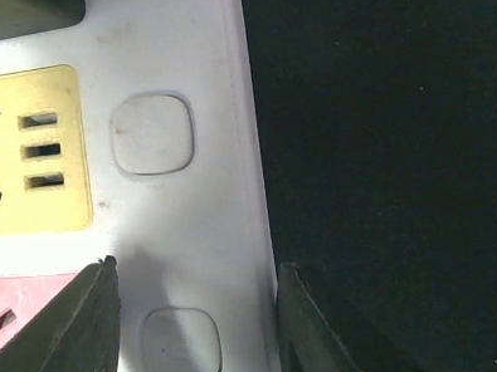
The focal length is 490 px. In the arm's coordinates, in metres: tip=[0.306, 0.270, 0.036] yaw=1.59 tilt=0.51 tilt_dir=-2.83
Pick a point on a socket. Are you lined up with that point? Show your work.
Socket: pixel (9, 128)
Where the gripper would land: (199, 288)
Gap right in the picture: about -0.039 m
Gap up in the picture: about 0.031 m
Picture right, in the arm's axes = (cos(yaw), sin(yaw)) = (cos(1.59), sin(1.59)) = (-0.019, 1.000)
Picture up, in the arm's axes = (-sin(yaw), cos(yaw)) = (-1.000, -0.019)
Move = gap right * picture right + gap up * picture up = -0.039 * (-0.019, 1.000) + 0.031 * (-1.000, -0.019) = (-0.030, -0.040) m
New position = tip + move = (0.306, 0.270) + (-0.030, -0.040) = (0.276, 0.230) m
Distance to move = sqrt((-0.030)^2 + (-0.040)^2) = 0.050 m
Lined up (within 0.02 m)? 0.050 >= 0.02, so no
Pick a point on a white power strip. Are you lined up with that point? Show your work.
White power strip: pixel (157, 55)
Where the gripper would land: (199, 288)
Gap right in the picture: about -0.008 m
Gap up in the picture: about 0.045 m
Picture right, in the arm's axes = (cos(yaw), sin(yaw)) = (cos(1.59), sin(1.59)) = (-0.019, 1.000)
Picture up, in the arm's axes = (-sin(yaw), cos(yaw)) = (-1.000, -0.019)
Move = gap right * picture right + gap up * picture up = -0.008 * (-0.019, 1.000) + 0.045 * (-1.000, -0.019) = (-0.045, -0.009) m
New position = tip + move = (0.306, 0.270) + (-0.045, -0.009) = (0.261, 0.261) m
Distance to move = sqrt((-0.045)^2 + (-0.009)^2) = 0.046 m
Lined up (within 0.02 m)? 0.046 >= 0.02, so no
